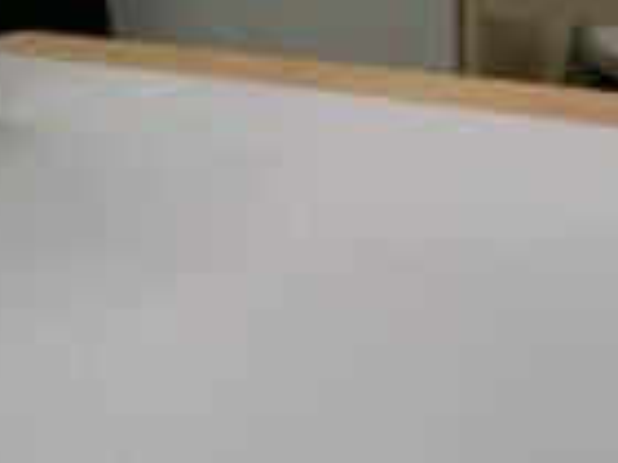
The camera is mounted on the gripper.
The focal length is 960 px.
what is distance of point (456, 324) to the camera
Measure in millimetres. Just the number.
336
How far into the scene is point (359, 257), counting from the camera, in millimetres? Just the number.
379
I'm wondering how far point (125, 63) is from point (359, 257). Measure in millimetres. Just the number.
330
